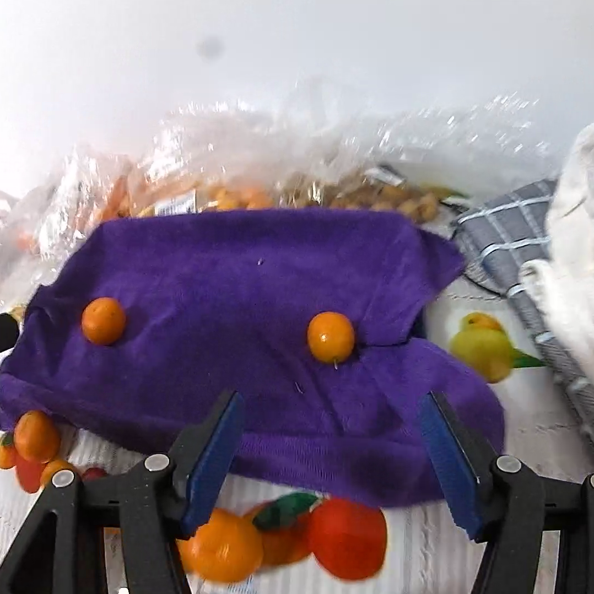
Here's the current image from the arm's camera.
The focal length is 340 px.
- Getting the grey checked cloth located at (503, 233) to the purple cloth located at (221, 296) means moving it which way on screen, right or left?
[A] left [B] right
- A
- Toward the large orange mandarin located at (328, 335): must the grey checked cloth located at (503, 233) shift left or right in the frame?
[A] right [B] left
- B
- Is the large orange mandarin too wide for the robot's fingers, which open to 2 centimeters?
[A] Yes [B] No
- A
